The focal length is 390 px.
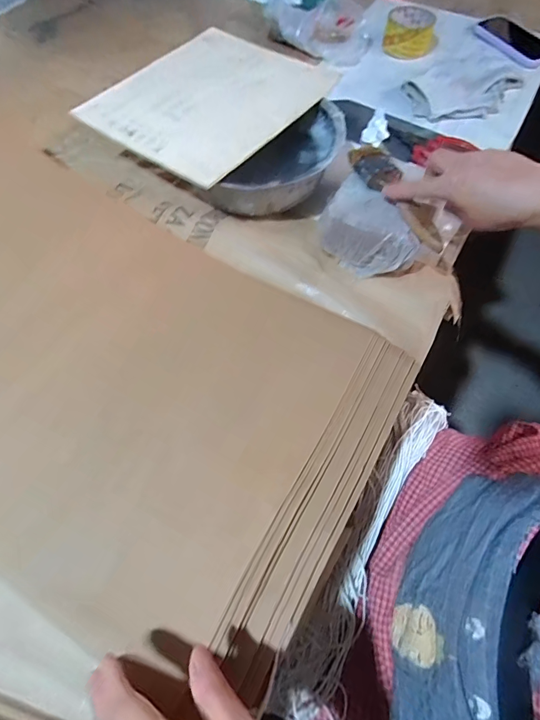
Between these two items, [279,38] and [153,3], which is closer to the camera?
[279,38]

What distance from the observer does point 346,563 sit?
43.9cm

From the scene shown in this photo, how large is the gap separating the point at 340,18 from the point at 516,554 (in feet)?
2.907

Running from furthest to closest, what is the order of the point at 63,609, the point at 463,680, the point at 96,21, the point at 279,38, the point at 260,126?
the point at 96,21
the point at 279,38
the point at 260,126
the point at 63,609
the point at 463,680

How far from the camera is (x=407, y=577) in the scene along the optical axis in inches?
13.91

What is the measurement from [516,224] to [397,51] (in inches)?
23.74

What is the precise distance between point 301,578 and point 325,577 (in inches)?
5.62

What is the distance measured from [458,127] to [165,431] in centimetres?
65.9

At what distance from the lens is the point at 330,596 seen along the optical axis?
1.376 feet

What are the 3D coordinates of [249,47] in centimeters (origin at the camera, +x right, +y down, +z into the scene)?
(-3.1, -46.6, 57.5)

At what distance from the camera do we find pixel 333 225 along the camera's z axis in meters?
0.452

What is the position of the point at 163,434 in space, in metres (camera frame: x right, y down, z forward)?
(-0.117, 0.082, 0.425)

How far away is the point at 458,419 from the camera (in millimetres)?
1091

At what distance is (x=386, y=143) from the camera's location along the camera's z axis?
597mm

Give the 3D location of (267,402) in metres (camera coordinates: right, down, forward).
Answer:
(-0.003, 0.046, 0.419)

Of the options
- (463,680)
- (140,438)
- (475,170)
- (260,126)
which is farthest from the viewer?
(260,126)

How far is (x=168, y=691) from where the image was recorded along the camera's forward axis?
10.53 inches

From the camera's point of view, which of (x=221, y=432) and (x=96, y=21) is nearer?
(x=221, y=432)

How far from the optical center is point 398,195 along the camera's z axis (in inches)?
16.54

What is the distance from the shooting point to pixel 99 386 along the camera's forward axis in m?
0.440

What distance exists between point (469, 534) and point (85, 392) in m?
0.404

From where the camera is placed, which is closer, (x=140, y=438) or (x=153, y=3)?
(x=140, y=438)

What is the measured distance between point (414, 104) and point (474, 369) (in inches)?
30.83
